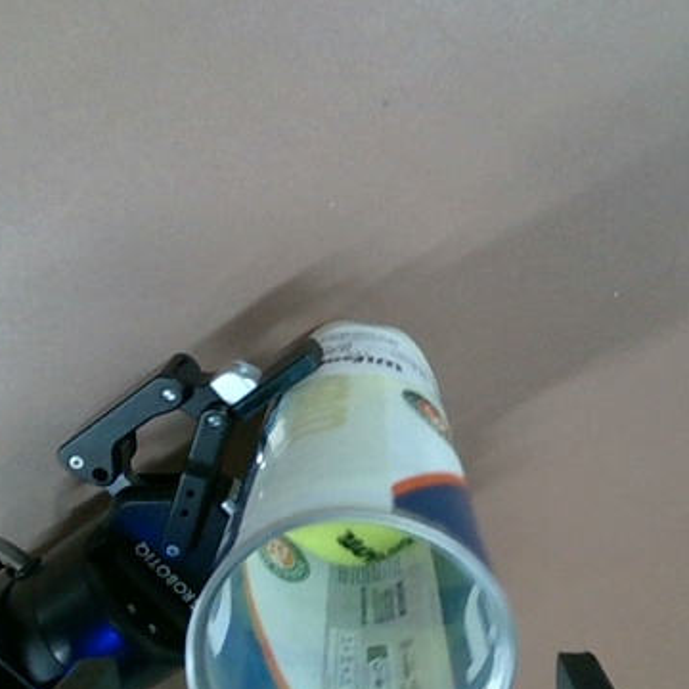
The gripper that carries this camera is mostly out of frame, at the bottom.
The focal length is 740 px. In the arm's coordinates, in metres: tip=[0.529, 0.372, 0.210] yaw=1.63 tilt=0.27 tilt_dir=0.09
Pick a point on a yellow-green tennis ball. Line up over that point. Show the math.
Yellow-green tennis ball: at (339, 542)
Spot straight below the gripper: (357, 354)
Error right in the image ≈ -0.004 m
Error up in the image ≈ -0.024 m
Image right, in the arm's axes = (cos(yaw), sin(yaw)) = (cos(1.63), sin(1.63)) = (-0.059, 0.998)
Image up, in the arm's axes = (-sin(yaw), cos(yaw)) = (-0.998, -0.059)
Move = error right × image right + error up × image up = -0.004 × (-0.059, 0.998) + (-0.024) × (-0.998, -0.059) = (0.024, -0.003) m
New position = tip + move = (0.529, 0.372) + (0.024, -0.003) = (0.553, 0.369) m
Length of the move = √(0.024² + (-0.003)²) = 0.024 m
Lined up to begin with (within 0.02 m)? 0.024 ≥ 0.02, so no
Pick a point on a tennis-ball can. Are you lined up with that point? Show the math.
Tennis-ball can: at (353, 647)
Spot straight below the gripper: (357, 354)
Error right in the image ≈ 0.001 m
Error up in the image ≈ -0.035 m
Image right, in the arm's axes = (cos(yaw), sin(yaw)) = (cos(1.63), sin(1.63)) = (-0.059, 0.998)
Image up, in the arm's axes = (-sin(yaw), cos(yaw)) = (-0.998, -0.059)
Move = error right × image right + error up × image up = 0.001 × (-0.059, 0.998) + (-0.035) × (-0.998, -0.059) = (0.035, 0.003) m
New position = tip + move = (0.529, 0.372) + (0.035, 0.003) = (0.564, 0.375) m
Length of the move = √(0.035² + 0.003²) = 0.035 m
Lined up (within 0.02 m)? 0.035 ≥ 0.02, so no
